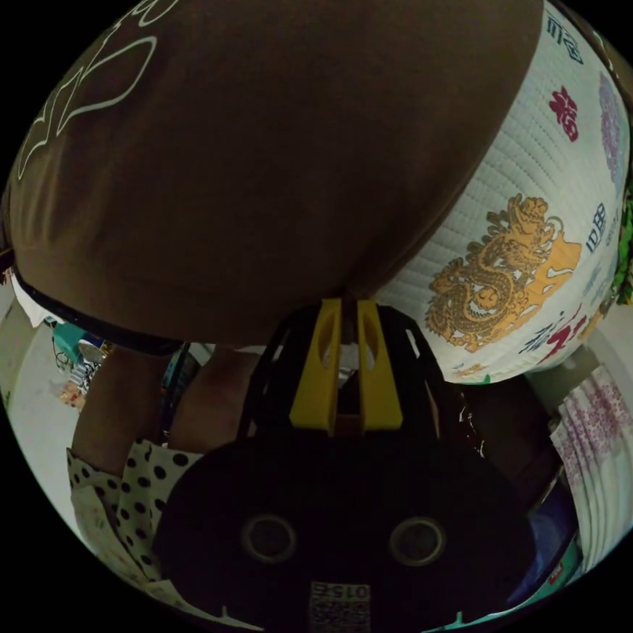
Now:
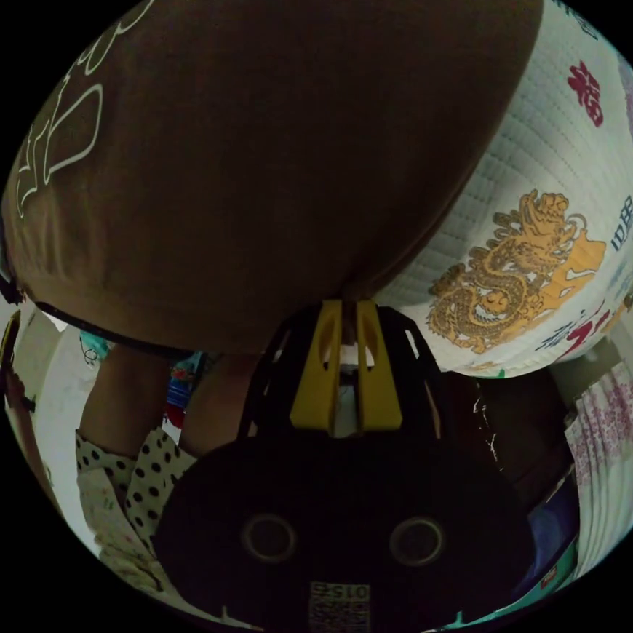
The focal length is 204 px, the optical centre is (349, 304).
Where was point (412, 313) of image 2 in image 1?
[411, 311]
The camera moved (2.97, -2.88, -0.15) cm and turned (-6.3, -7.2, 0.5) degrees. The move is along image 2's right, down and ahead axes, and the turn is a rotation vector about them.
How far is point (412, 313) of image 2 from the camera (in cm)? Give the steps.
Same point in image 1: (411, 311)
Lens distortion: small
Corrected for the turn = (411, 311) rotated by (6.3, 7.2, -0.5) degrees = (440, 288)
Parallax in x = 440 - 412 = 28 px
Pixels from centre = 440 - 349 = 91 px
Depth = (focal length * move right - pixels from centre * move ahead) / parallax = (204 * 2.97 - 91 * (-0.15)) / 28 = (605.88 - (-13.65)) / 28 = 619.53 / 28 = 22.1 cm
